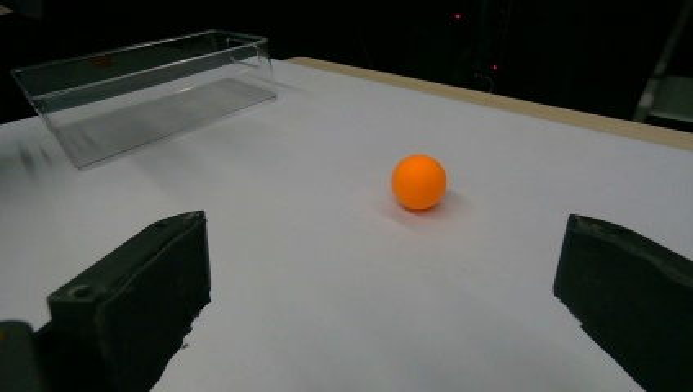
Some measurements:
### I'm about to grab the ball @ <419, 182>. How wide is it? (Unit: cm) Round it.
Roughly 4 cm.

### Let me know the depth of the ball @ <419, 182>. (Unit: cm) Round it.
Roughly 25 cm.

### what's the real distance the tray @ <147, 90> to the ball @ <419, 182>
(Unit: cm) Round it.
Roughly 30 cm.

